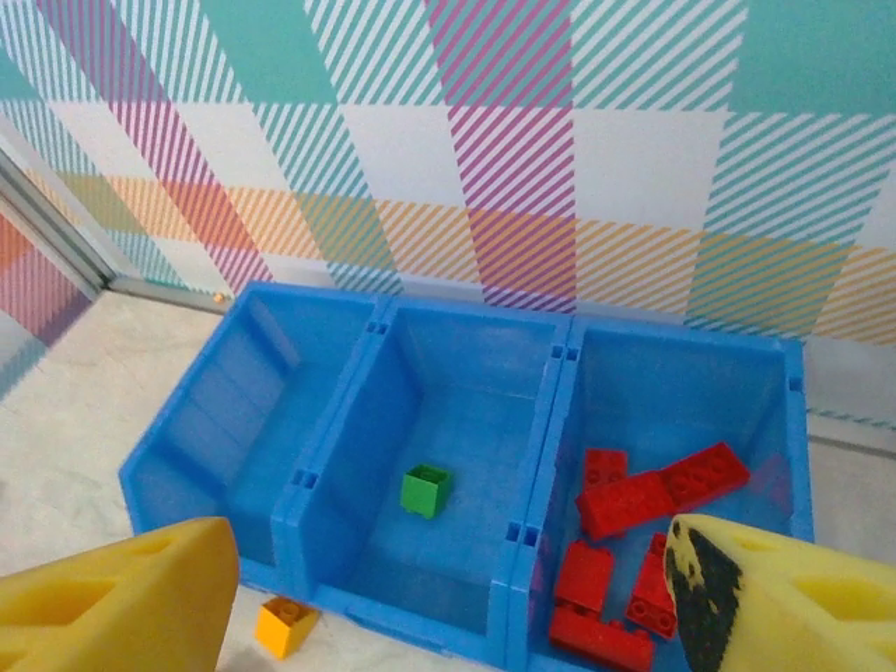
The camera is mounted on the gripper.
Question: Which way, left or right in the camera's view, would the red studded plastic brick at pixel (714, 472) move if kicked on the side turned toward the green lego at pixel (427, 483)?
(A) left (B) right
Answer: B

Question: Should someone who says the red lego at pixel (583, 581) appears left of the gripper in the wrist camera view be corrected?
(A) no (B) yes
Answer: B

Question: In photo terms, if a rope tied to the red lego at pixel (583, 581) is pulled leftwards, does the red lego at pixel (583, 581) move toward the centre or away from the centre?
(A) away from the centre (B) toward the centre
Answer: B

Question: Starting at the green lego at pixel (427, 483) in the picture, which direction, left or right, leads horizontally to the red studded plastic brick at pixel (714, 472)?
(A) right (B) left
Answer: A

Question: Looking at this photo directly, which side of the picture is the blue tray at pixel (654, 392) on, right or left?
(A) right (B) left
Answer: A

